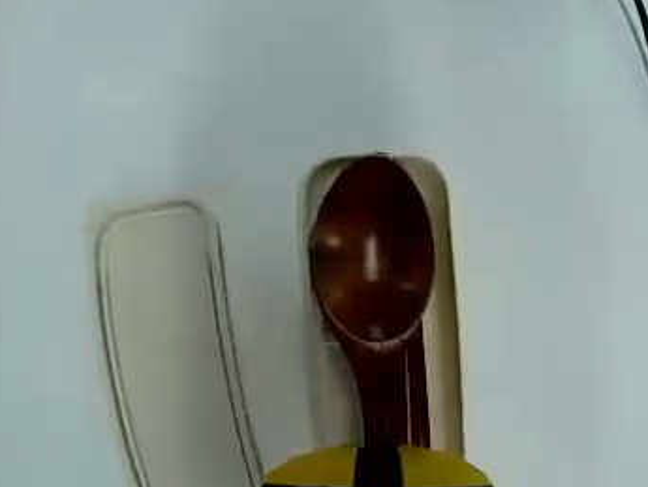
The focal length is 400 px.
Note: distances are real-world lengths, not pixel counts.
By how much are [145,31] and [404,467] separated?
0.706 ft

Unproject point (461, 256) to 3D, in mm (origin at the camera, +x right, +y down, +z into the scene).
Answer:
(55, 5, 154)

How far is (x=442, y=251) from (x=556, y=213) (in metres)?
0.06

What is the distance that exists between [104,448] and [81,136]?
0.453ft

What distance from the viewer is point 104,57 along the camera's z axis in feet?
0.54

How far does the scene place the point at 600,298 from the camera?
15.4 cm

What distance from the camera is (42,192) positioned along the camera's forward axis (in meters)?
0.15

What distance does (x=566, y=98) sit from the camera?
17.2 cm

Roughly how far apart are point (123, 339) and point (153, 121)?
0.09m

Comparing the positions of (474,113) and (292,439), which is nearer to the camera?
(292,439)

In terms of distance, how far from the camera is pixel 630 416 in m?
0.14

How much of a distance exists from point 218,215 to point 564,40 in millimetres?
211

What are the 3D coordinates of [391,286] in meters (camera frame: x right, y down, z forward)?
(0.022, 0.014, 0.126)

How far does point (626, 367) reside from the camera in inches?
5.82

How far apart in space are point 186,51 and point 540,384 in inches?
8.69

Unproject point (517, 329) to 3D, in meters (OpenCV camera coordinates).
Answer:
(0.080, 0.036, 0.150)

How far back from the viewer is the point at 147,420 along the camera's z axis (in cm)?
13.6

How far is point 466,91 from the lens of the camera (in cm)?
16.8

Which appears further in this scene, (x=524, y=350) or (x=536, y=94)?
(x=536, y=94)

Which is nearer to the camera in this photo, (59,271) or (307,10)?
(59,271)

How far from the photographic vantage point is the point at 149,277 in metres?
0.15
